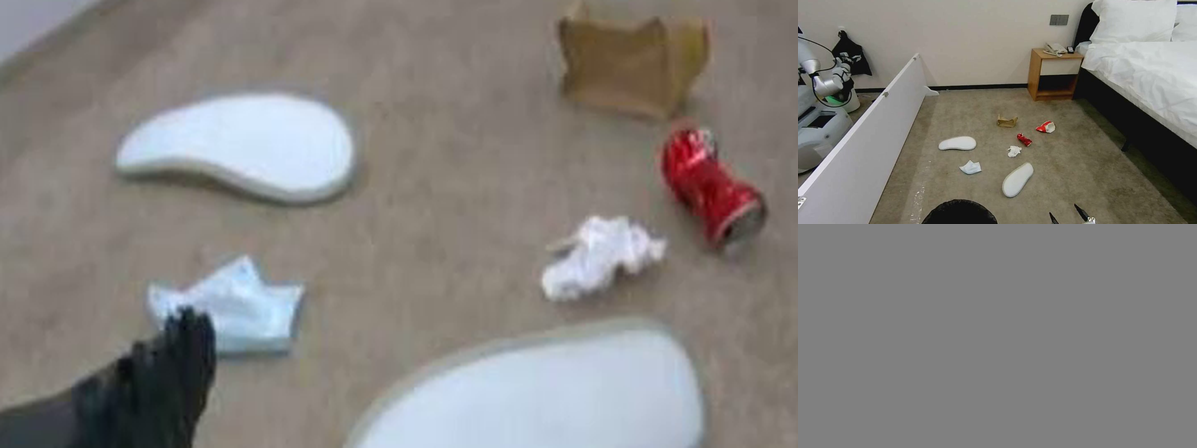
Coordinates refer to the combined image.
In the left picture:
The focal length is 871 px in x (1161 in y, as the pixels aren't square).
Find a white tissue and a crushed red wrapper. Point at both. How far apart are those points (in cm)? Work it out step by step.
White tissue: pixel (600, 255), depth ~ 76.5 cm
Crushed red wrapper: pixel (713, 186), depth ~ 80.3 cm
Gap across the image ~ 12.0 cm
Depth gap = 80.3 - 76.5 = 3.8 cm
Distance = sqrt(gap across the image**2 + depth gap**2) = sqrt(12.0**2 + 3.8**2) = 12.6 cm
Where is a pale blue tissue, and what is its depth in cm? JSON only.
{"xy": [231, 304], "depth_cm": 70.7}
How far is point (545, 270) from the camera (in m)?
0.792
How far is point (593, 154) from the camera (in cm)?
96.0
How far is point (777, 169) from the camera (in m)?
0.929
